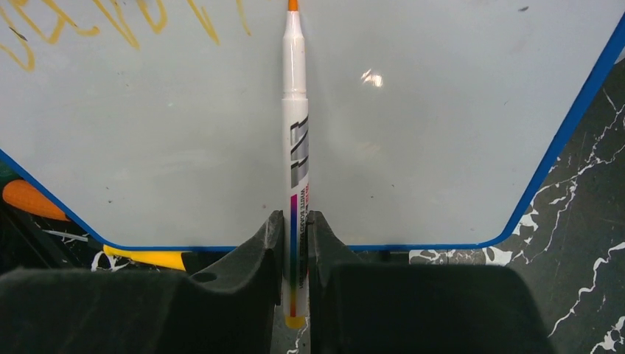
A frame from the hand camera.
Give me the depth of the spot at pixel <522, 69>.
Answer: approx. 12.2 cm
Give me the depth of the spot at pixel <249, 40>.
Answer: approx. 12.2 cm
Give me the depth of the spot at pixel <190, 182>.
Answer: approx. 18.6 cm
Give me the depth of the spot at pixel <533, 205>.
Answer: approx. 23.7 cm
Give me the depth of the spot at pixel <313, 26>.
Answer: approx. 11.6 cm
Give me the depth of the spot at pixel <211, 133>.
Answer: approx. 15.7 cm
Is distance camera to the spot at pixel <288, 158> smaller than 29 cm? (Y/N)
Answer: Y
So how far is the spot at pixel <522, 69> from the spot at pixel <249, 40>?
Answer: approx. 10.6 cm
